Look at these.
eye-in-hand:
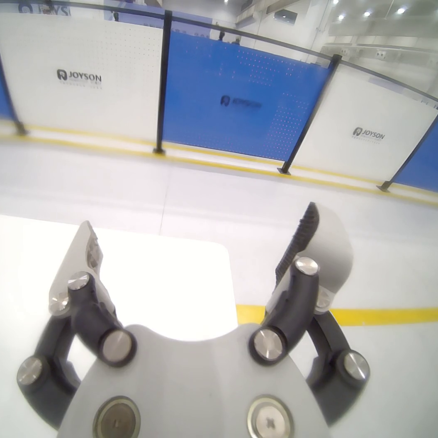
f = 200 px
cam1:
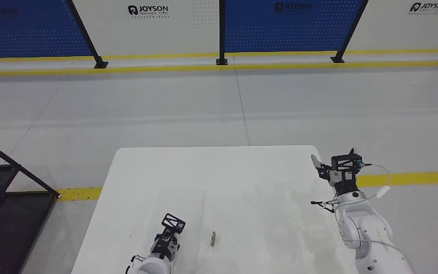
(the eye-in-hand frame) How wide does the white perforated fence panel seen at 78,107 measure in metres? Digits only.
1.01
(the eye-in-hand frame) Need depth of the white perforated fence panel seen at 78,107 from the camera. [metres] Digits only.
1.91
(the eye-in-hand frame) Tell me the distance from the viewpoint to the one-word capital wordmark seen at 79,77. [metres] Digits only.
1.74
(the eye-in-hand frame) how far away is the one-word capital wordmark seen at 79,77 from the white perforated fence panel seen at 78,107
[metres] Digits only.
0.28
